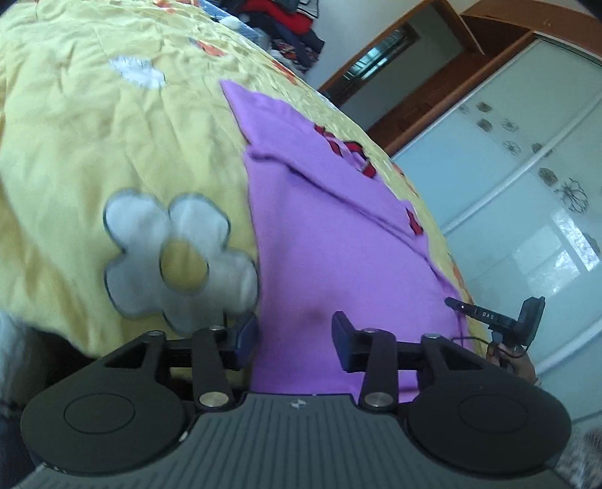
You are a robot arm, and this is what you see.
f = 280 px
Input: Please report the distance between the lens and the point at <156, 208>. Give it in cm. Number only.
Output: 14.2
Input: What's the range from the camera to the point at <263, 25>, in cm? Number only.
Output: 153.1
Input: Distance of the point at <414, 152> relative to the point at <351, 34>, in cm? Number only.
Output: 138.8
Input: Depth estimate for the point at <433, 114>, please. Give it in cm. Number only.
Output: 150.7
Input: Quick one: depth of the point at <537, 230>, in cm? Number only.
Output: 79.0
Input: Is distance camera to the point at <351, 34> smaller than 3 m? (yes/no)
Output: Yes.
